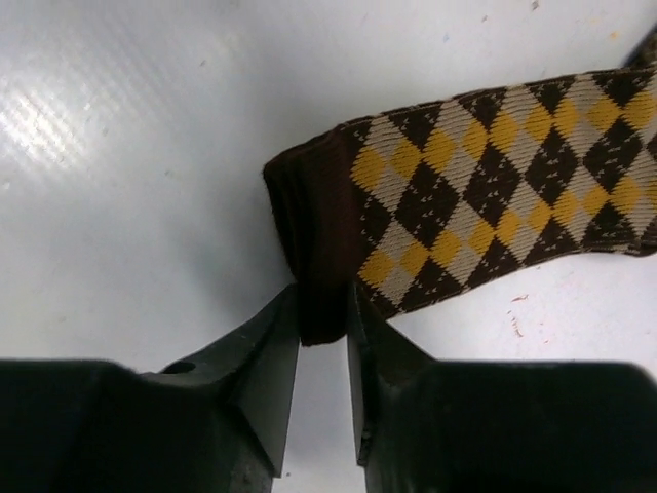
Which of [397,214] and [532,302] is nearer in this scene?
[397,214]

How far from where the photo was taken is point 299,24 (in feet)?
0.419

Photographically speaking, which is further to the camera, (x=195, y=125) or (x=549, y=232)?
(x=549, y=232)

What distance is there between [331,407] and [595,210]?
0.146 metres

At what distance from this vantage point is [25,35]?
107 millimetres

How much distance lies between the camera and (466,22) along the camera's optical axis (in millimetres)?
146

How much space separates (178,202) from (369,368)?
0.088m

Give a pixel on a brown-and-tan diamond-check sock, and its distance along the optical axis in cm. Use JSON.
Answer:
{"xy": [493, 195], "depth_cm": 16.1}

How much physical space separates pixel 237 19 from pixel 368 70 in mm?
45

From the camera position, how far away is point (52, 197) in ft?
0.390

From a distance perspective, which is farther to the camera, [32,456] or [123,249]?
[123,249]

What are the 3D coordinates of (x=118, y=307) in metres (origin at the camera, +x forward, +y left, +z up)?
(0.134, 0.073, -0.021)

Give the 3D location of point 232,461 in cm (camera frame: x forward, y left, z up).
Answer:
(6.6, 1.7, -3.6)

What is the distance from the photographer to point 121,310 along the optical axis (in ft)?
0.442

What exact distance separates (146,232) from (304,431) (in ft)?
0.349

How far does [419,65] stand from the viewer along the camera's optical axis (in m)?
0.145

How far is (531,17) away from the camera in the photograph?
15.4 cm

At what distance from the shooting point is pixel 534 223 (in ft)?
0.566
